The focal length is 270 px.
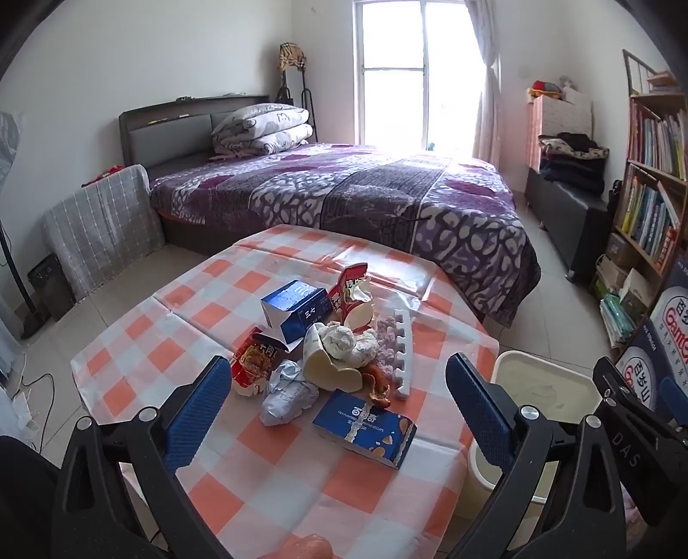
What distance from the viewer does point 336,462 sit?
23.2 cm

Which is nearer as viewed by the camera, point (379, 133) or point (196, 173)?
point (196, 173)

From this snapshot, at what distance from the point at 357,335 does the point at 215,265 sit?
37.1cm

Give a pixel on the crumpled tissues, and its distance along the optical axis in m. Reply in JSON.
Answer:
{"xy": [344, 344], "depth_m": 0.287}

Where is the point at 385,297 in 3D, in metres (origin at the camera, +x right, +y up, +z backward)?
(0.079, -0.022, -0.445)

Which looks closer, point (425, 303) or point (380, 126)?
point (425, 303)

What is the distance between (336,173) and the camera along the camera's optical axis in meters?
0.860

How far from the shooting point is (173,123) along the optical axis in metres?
1.366

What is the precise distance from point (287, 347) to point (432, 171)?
0.963 m

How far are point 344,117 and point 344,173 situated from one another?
7.003 ft

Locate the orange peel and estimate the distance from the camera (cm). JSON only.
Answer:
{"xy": [379, 387], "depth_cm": 27.9}

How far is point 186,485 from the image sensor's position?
0.622 ft

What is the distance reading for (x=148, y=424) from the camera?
0.056 m

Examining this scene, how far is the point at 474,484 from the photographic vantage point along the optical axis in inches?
7.84

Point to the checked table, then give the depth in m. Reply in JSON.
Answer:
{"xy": [142, 344], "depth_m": 0.357}

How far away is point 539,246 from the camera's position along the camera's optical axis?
1.226 metres

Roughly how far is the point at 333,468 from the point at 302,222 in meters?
0.650

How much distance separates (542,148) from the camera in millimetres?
1218

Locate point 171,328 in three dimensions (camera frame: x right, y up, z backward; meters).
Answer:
(-0.292, -0.077, -0.391)

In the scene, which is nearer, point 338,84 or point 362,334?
point 362,334
